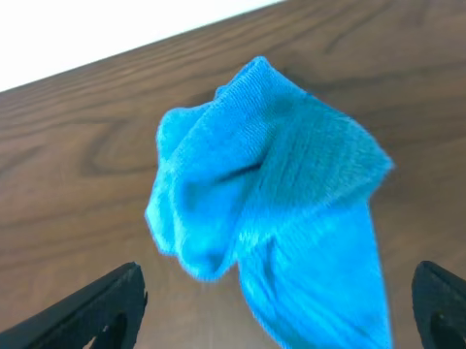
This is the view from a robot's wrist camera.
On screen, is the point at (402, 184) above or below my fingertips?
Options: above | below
above

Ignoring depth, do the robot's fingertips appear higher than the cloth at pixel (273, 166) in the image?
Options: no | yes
no

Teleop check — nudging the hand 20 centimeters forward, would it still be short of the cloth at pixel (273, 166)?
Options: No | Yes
No

